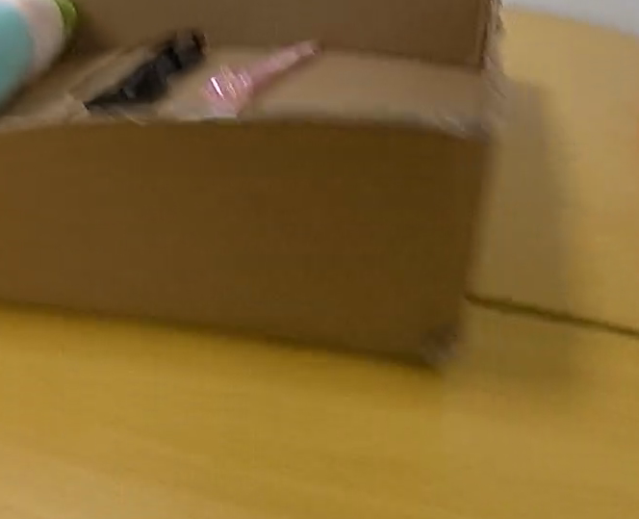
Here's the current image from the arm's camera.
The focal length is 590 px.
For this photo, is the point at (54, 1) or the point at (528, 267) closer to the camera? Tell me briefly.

Looks like the point at (528, 267).

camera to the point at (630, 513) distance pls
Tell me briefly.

Roughly 121 millimeters.

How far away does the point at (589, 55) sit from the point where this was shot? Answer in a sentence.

I'd say 549 millimeters.

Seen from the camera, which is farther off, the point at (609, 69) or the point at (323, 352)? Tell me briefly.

The point at (609, 69), I'd say.

